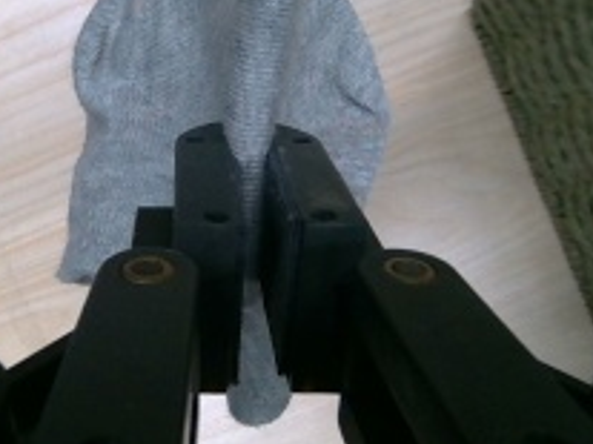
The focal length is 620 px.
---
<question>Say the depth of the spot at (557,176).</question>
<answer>Roughly 23.2 cm</answer>
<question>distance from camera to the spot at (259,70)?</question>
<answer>Roughly 10.9 cm</answer>
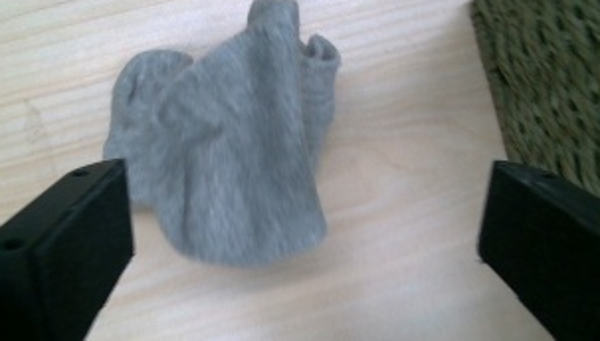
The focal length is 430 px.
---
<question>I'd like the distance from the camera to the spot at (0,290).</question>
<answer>Roughly 6.2 cm</answer>
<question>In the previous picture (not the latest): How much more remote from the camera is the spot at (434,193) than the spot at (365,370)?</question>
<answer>Roughly 16.7 cm</answer>
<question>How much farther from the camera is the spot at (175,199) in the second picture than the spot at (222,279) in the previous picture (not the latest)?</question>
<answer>9.2 cm</answer>
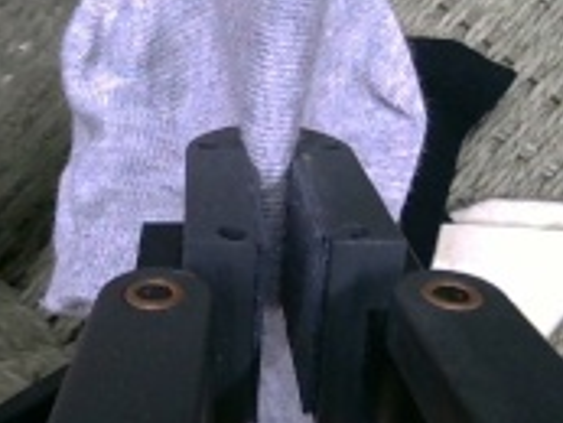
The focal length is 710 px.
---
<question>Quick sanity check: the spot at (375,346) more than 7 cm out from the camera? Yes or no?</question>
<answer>Yes</answer>
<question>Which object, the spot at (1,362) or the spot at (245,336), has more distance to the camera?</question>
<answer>The spot at (1,362)</answer>
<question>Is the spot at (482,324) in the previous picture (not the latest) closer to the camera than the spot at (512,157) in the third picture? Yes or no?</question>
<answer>Yes</answer>
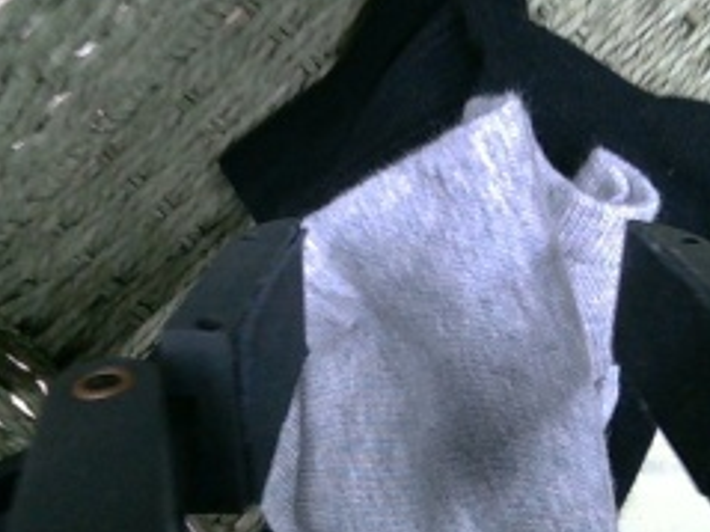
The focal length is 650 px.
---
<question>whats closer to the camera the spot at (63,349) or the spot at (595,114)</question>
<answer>The spot at (595,114)</answer>
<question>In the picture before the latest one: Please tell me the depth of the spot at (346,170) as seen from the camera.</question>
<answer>Roughly 10.4 cm</answer>
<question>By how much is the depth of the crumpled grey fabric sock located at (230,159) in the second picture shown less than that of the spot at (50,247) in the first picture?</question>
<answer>7.3 cm</answer>
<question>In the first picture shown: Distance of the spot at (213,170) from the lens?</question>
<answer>Roughly 10.1 cm</answer>
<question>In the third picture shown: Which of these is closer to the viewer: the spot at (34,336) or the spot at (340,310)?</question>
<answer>The spot at (340,310)</answer>
